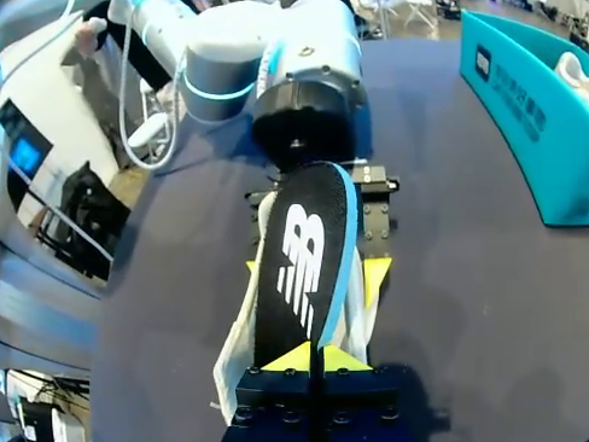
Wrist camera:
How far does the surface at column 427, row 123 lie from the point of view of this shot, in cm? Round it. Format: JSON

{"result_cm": 31}

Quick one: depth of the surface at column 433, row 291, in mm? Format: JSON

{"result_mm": 194}

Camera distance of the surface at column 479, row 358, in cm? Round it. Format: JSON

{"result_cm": 15}

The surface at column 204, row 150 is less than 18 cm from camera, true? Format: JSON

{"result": false}

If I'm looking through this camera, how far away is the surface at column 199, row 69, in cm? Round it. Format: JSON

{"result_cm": 25}

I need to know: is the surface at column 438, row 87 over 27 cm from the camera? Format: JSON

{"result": true}

